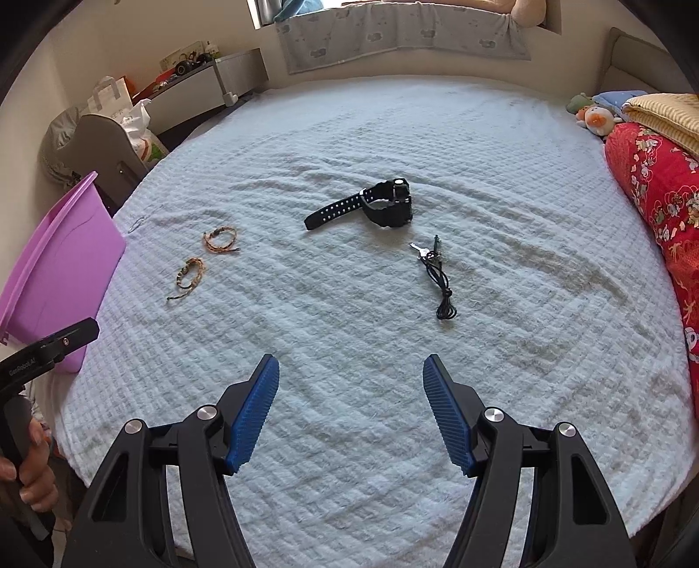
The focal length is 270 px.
So how far is point (241, 127) from point (544, 221)?
A: 0.433 m
B: 0.847 m
C: 1.659 m
D: 0.221 m
-> B: 0.847 m
How long would a straight line from point (284, 432) to point (126, 304) be?
A: 0.340 m
B: 0.200 m
-> A: 0.340 m
i need the depth for point (544, 221)
A: 0.147 m
B: 0.295 m
-> B: 0.295 m
